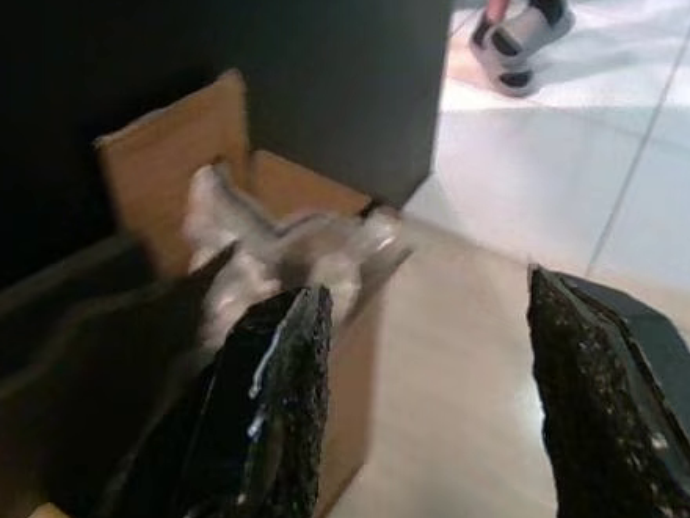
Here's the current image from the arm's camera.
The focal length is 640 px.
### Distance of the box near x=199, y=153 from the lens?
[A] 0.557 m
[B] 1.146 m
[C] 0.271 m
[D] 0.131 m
A

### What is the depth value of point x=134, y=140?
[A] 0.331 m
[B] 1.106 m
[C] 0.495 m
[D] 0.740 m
C

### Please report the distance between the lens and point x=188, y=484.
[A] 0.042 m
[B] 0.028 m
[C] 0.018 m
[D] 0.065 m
D

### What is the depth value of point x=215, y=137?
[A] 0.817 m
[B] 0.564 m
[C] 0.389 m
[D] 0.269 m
B

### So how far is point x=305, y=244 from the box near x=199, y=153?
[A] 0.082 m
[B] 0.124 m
B

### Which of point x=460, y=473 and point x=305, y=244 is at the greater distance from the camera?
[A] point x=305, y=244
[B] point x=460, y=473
B

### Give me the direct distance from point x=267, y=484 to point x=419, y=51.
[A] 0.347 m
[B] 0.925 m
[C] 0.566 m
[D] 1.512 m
B

